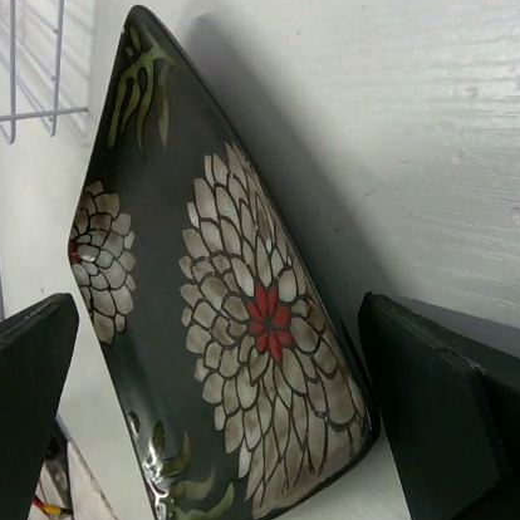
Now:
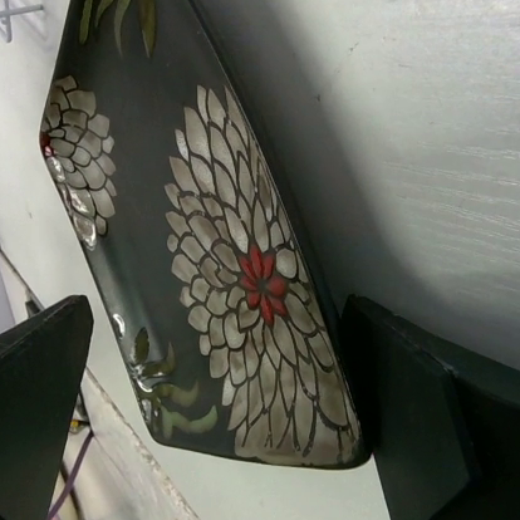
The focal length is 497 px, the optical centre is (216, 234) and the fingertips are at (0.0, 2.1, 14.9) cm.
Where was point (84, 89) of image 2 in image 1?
[110, 192]
